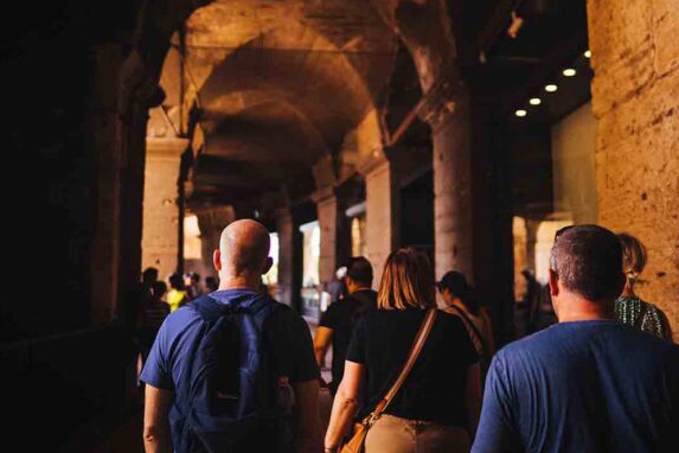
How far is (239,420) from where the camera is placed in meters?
1.67

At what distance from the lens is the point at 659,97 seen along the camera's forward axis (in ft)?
9.17

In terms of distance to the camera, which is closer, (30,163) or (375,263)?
(30,163)

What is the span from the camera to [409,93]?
1283cm

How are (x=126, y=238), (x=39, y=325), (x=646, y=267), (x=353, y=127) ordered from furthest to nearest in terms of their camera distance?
1. (x=353, y=127)
2. (x=126, y=238)
3. (x=39, y=325)
4. (x=646, y=267)

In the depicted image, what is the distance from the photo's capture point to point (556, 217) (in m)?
11.1

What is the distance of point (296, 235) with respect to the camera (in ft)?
73.5

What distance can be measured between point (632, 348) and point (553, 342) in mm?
158

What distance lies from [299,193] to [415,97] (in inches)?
365

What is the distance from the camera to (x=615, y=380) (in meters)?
1.30

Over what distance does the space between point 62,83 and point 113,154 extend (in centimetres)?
76

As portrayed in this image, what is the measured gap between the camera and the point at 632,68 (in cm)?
305

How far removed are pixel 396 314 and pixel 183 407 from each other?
0.92 meters

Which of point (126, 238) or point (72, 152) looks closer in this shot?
point (72, 152)

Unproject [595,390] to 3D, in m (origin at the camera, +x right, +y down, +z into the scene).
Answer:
(0.53, 0.34, 1.30)

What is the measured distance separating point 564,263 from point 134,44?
5885mm

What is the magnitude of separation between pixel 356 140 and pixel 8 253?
10505 millimetres

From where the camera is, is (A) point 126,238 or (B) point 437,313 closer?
(B) point 437,313

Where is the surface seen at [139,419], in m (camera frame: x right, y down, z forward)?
(-1.91, 1.84, 6.14)

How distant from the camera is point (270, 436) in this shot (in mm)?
1708

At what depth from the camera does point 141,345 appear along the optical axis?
6.34 meters

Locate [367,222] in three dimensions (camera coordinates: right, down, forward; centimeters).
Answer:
(64, -9, 1413)

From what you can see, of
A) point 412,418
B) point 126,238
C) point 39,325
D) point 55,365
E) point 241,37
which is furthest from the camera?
point 241,37
